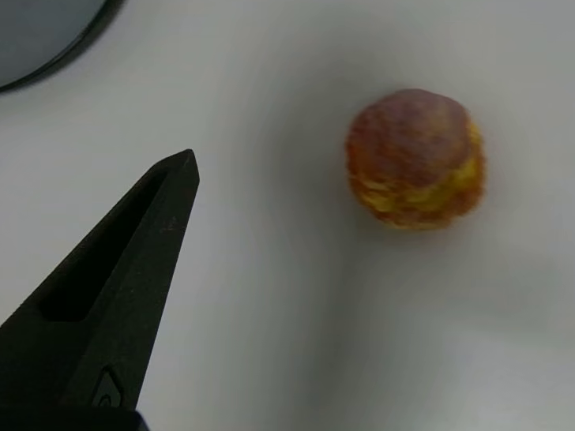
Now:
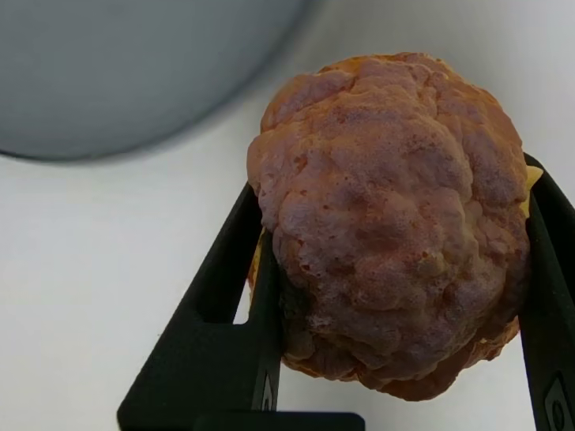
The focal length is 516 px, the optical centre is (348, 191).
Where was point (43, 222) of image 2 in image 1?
[3, 146]
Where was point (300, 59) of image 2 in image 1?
out of view
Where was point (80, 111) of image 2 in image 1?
[8, 66]
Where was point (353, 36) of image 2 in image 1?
out of view
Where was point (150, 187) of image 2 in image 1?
[66, 100]
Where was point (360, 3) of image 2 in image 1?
out of view
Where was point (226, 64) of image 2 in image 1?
[91, 6]
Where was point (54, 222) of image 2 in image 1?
[11, 143]
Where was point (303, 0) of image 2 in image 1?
out of view
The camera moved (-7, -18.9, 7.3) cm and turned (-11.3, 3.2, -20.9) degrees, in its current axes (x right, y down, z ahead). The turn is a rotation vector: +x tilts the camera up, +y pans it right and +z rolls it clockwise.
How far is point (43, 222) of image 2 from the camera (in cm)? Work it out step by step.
In image 1: (3, 146)
Lens distortion: small
Corrected for the turn = (3, 146) rotated by (11.3, -3.2, 20.9) degrees = (-1, -103)
Shift in y = -103 − 222 = -325 px
Pixels from centre = -103 − 191 = -294 px
Depth = (focal length × move down − pixels from centre × move ahead) / shift = (516 × (-18.9) − (-294) × 7.3) / (-325) = (-9752.4 − (-2146.2)) / (-325) = -7606.2 / (-325) = 23.4 cm
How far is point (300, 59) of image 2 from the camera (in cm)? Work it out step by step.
In image 1: out of view, so can't triangulate
Estimated depth ≈ 24.1 cm
